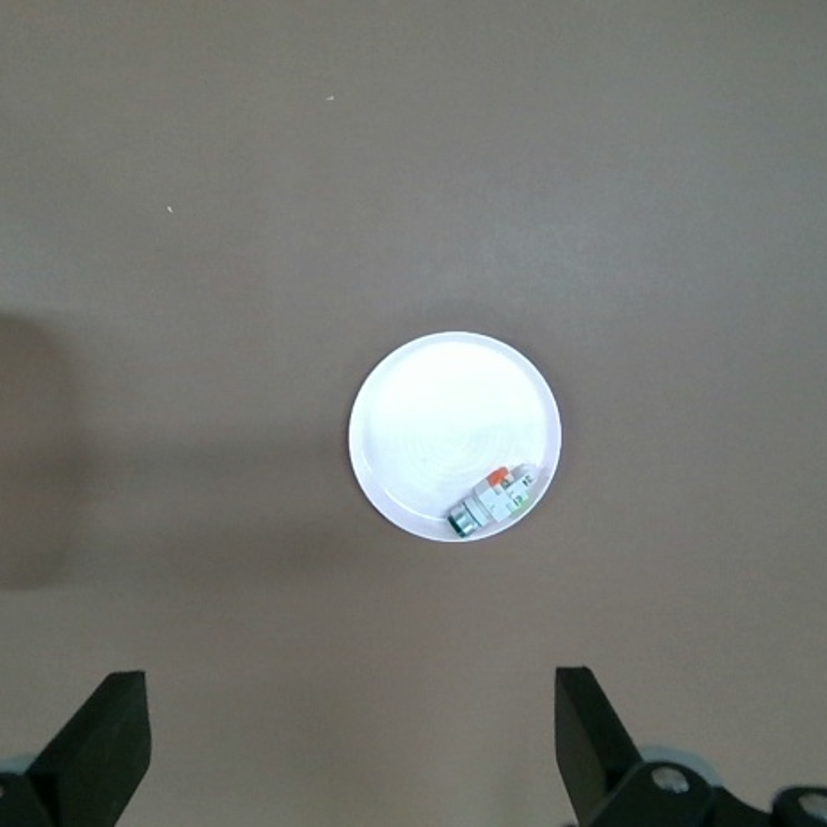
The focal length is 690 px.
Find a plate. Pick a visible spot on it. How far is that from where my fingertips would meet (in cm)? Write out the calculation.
Where the fingertips would meet: at (352, 681), depth ≈ 16.4 cm
Plate: at (455, 409), depth ≈ 60.9 cm
Ahead = object depth − fingertip depth = 60.9 − 16.4 = 44.5 cm
Right of the fingertips ≈ 6.1 cm
Down from the fingertips ≈ -7.9 cm
Total distance = √(ahead² + right² + down²) = √(44.5² + 6.1² + (-7.9)²) = 45.6 cm
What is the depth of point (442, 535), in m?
0.612
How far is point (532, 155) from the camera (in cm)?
58.4
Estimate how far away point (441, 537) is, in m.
0.611
